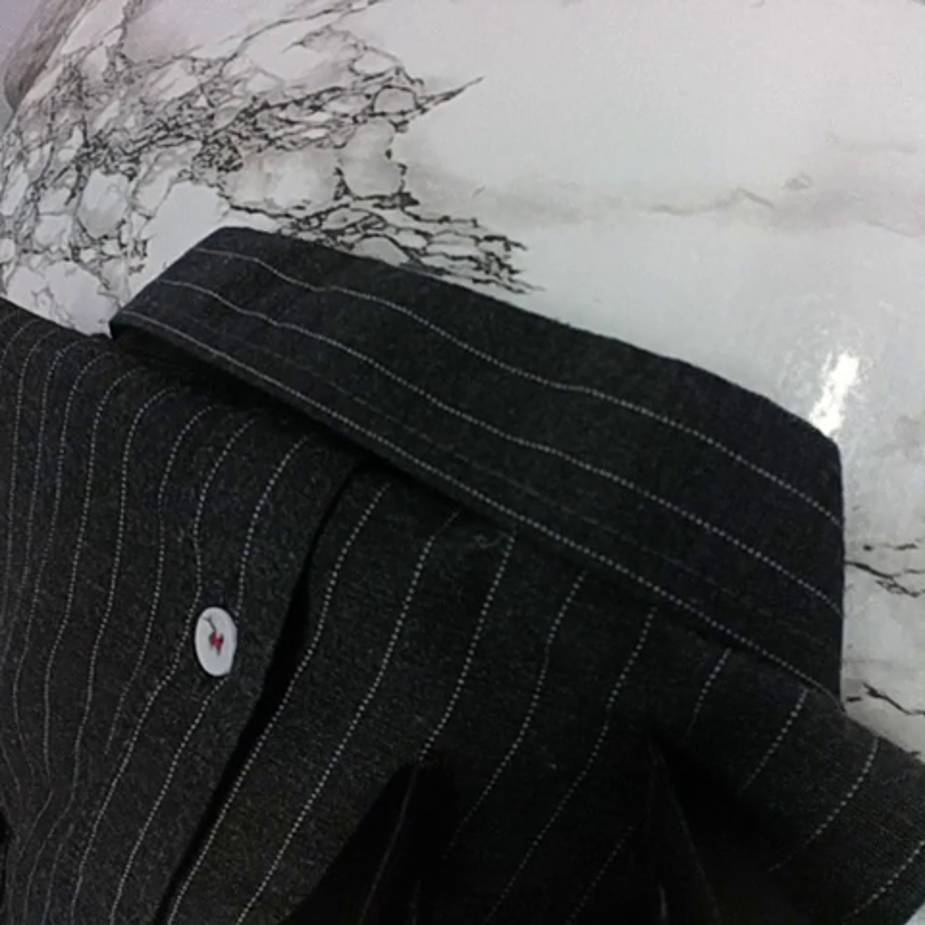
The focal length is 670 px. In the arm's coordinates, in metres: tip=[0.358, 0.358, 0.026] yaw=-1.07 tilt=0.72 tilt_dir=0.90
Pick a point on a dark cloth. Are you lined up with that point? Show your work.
Dark cloth: at (523, 559)
Spot straight below the gripper: (533, 793)
Error right in the picture ≈ 0.001 m
Error up in the picture ≈ 0.037 m
Picture right, in the arm's axes = (cos(yaw), sin(yaw)) = (cos(-1.07), sin(-1.07)) = (0.480, -0.877)
Picture up, in the arm's axes = (-sin(yaw), cos(yaw)) = (0.877, 0.480)
Move = error right × picture right + error up × picture up = 0.001 × (0.480, -0.877) + 0.037 × (0.877, 0.480) = (0.033, 0.017) m
New position = tip + move = (0.358, 0.358) + (0.033, 0.017) = (0.391, 0.375) m
Distance to move = √(0.033² + 0.017²) = 0.037 m
Lined up (within 0.02 m)? 0.037 ≥ 0.02, so no
